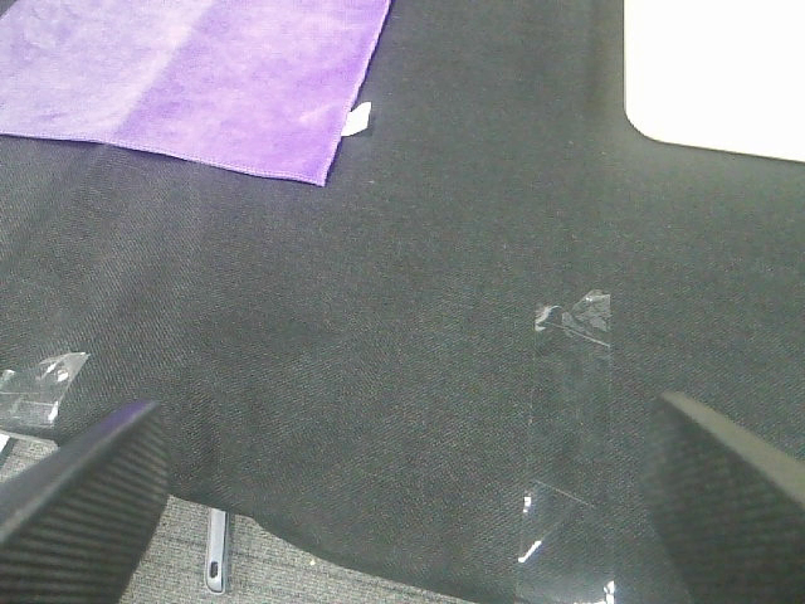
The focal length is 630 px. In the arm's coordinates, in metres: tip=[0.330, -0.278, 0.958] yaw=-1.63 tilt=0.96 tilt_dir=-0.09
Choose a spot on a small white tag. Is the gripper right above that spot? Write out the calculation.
Small white tag: at (356, 125)
Where the gripper would land: (372, 600)
Gap right in the image ≈ -0.018 m
Gap up in the image ≈ 0.313 m
Image right, in the arm's axes = (cos(yaw), sin(yaw)) = (cos(-1.63), sin(-1.63)) = (-0.059, -0.998)
Image up, in the arm's axes = (-sin(yaw), cos(yaw)) = (0.998, -0.059)
Move = gap right * image right + gap up * image up = -0.018 * (-0.059, -0.998) + 0.313 * (0.998, -0.059) = (0.313, -0.001) m
Target = tip + move = (0.330, -0.278) + (0.313, -0.001) = (0.643, -0.279) m
Distance to move = sqrt(0.313^2 + (-0.001)^2) = 0.313 m
Lined up (within 0.02 m)? 0.313 >= 0.02, so no
